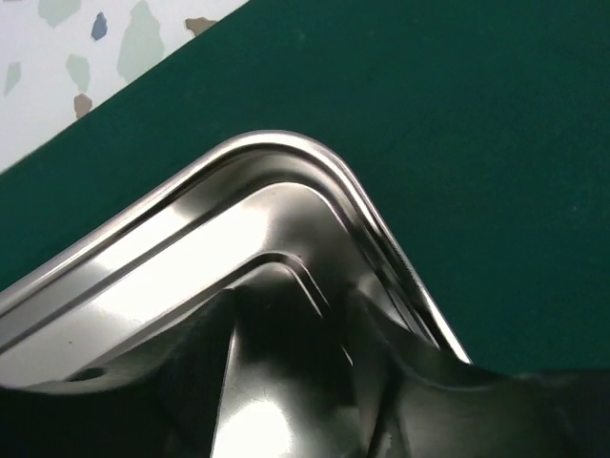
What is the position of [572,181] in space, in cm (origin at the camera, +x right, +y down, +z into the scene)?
(10.2, -2.0, 14.4)

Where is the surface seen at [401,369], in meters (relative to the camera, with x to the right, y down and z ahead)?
(0.017, 0.026, 0.071)

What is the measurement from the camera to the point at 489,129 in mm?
146

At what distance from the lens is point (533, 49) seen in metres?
0.145

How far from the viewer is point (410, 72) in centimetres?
14.8

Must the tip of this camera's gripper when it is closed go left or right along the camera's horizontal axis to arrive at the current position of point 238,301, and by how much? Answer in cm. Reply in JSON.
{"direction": "left", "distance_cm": 2.1}

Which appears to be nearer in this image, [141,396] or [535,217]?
[141,396]

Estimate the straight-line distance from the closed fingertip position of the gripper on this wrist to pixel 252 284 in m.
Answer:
0.016

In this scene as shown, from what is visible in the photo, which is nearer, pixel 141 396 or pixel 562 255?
pixel 141 396

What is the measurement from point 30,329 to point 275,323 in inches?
3.90

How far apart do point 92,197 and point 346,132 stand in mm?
112

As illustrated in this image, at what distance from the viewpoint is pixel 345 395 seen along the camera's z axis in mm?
146

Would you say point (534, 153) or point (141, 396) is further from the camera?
point (534, 153)

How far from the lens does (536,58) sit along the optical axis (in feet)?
0.474

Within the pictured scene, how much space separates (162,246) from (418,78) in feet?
0.402

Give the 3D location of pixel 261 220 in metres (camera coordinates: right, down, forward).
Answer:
(-0.020, -0.004, 0.148)

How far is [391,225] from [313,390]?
7.3 cm

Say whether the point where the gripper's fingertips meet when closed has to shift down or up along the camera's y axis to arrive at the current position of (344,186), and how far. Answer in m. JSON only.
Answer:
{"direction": "up", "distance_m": 0.042}

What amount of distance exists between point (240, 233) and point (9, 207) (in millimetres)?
107

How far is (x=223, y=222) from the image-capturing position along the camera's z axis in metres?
0.148

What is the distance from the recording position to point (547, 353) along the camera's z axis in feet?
0.478

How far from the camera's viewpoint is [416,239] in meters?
0.149

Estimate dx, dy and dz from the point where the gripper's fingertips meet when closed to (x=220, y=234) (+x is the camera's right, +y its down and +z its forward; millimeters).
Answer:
(-28, -24, 0)

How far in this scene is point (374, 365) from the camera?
3.39 inches

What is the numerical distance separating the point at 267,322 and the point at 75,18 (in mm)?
156
